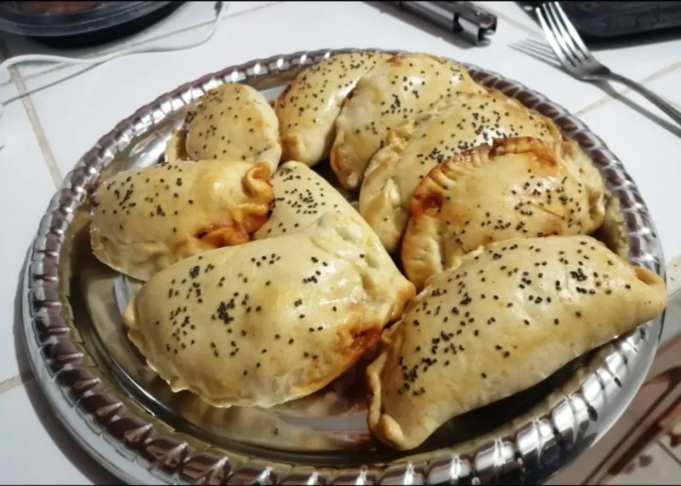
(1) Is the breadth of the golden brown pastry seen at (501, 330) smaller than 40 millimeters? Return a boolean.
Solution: false
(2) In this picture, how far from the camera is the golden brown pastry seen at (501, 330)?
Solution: Roughly 386 millimeters from the viewpoint.
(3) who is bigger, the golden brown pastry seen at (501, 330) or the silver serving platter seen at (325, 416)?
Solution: The silver serving platter wins.
